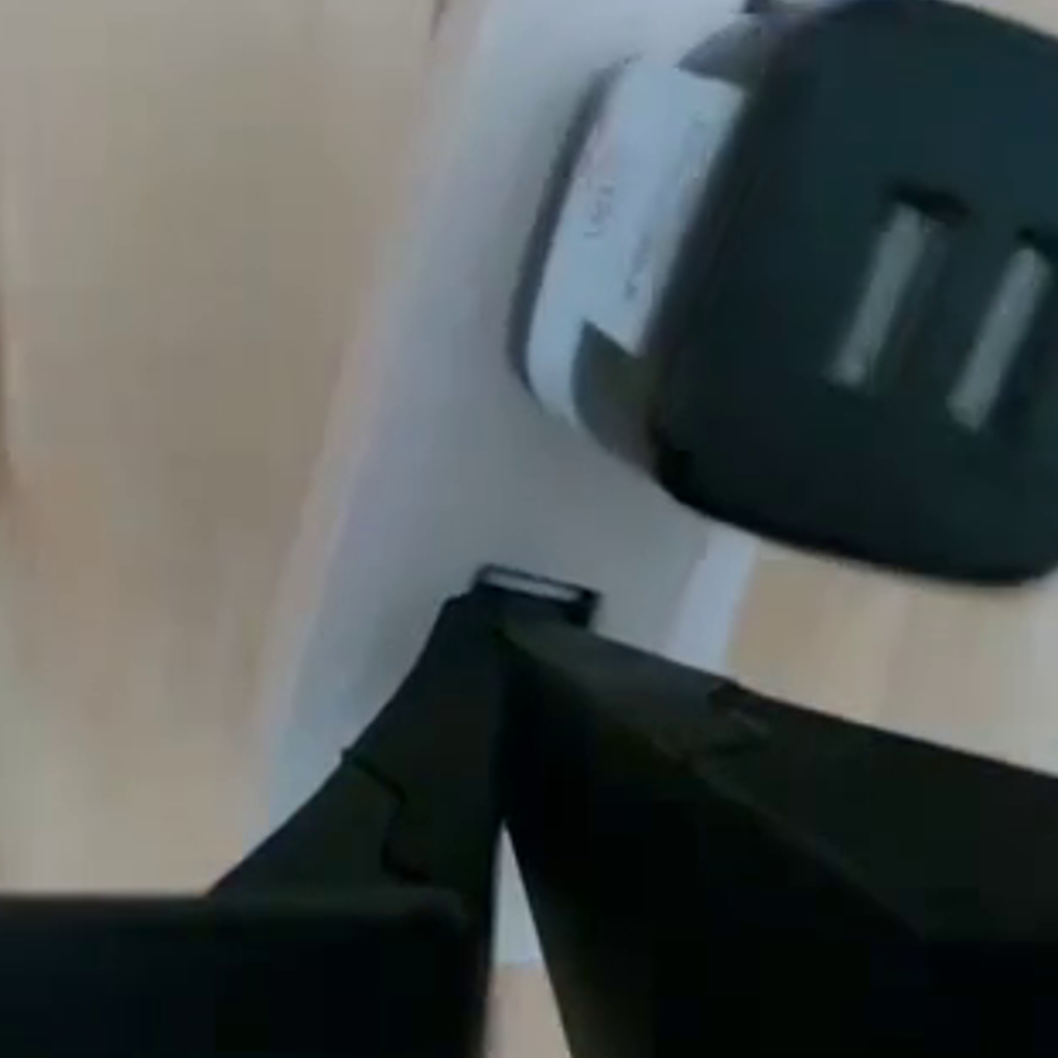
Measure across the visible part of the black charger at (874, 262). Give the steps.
Physical size ≈ 4.1 cm
Endpoints: (772, 535), (970, 8)
Size in the image = √((970 − 772)² + (535 − 8)²) = 563 px
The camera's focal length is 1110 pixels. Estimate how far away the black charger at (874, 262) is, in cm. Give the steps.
Distance from the camera = focal length × physical size / size in the image = 1110 × 4.1 / 563 = 8.1 cm
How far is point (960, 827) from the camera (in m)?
0.054
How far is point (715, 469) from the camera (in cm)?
8.5
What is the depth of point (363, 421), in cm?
10.8
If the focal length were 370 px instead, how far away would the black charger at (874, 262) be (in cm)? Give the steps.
Distance from the camera = focal length × physical size / size in the image = 370 × 4.1 / 563 = 2.7 cm
